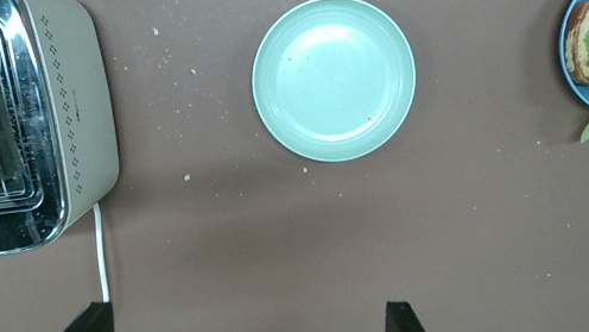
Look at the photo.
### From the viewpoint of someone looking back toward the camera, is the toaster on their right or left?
right

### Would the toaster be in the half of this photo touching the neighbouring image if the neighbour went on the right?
no

